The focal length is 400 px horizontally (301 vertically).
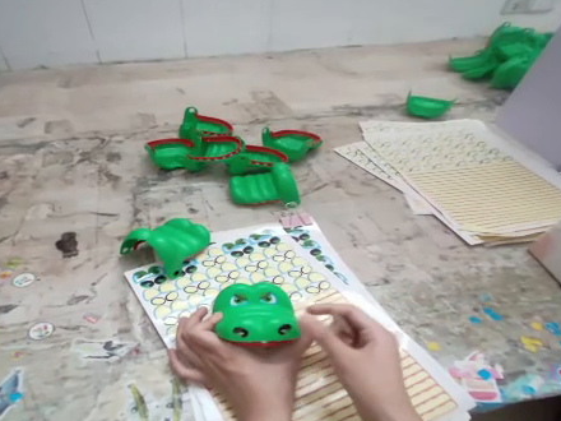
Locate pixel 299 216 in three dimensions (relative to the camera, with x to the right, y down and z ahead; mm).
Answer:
(22, 12, 566)

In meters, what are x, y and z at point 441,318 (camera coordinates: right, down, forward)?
(0.171, 0.157, 0.470)

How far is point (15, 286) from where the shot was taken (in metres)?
0.44

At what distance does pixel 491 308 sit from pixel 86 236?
51.3cm

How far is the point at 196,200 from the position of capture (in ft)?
1.98

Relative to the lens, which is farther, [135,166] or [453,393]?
[135,166]

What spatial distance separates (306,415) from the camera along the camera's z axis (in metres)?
0.36

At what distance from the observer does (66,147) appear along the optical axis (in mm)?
715

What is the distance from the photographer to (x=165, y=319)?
41.7 centimetres

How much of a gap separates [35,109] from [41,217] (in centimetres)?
48.4

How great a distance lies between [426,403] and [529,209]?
16.27 inches

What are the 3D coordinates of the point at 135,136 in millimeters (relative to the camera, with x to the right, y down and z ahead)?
(-294, -196, 768)

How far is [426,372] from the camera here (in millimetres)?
401

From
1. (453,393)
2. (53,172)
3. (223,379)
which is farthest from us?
(53,172)

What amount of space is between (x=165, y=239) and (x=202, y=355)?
17.6 centimetres

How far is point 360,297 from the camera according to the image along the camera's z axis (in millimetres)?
472

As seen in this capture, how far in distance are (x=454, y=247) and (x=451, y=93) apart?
0.64 meters

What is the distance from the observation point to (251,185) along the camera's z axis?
0.60 meters

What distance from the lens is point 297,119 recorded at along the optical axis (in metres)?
0.86

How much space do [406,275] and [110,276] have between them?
363 millimetres

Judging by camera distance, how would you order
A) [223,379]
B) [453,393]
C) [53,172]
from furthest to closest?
[53,172]
[453,393]
[223,379]
